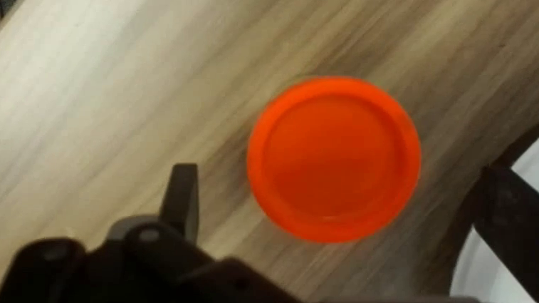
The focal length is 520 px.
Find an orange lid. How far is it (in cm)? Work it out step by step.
Location: (310, 135)
Edge pixels: (247, 160), (420, 160)
Span in pixels = 420 - 247 = 173 px
Real span: about 5.1 cm
Distance from the camera = focal length * real span / span in pixels = 520 * 5.1 / 173 = 15.3 cm
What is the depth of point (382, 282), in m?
0.222
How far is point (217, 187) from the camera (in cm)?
21.4
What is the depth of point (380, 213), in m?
0.157
